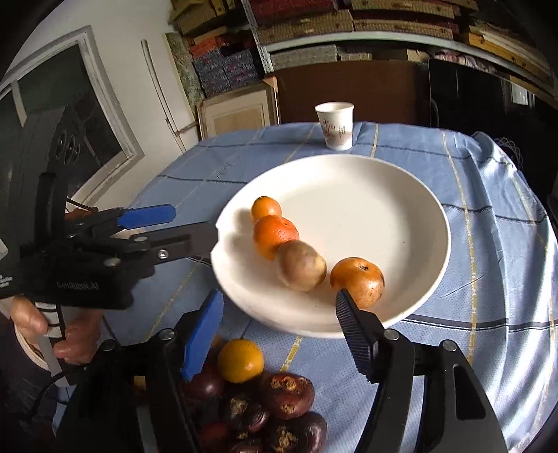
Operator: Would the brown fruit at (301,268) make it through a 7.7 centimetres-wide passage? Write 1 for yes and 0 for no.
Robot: 1
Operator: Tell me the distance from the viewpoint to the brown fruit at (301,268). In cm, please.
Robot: 16.8 centimetres.
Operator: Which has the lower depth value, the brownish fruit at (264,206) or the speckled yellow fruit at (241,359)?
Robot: The speckled yellow fruit.
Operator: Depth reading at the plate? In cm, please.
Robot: 24.7 centimetres.
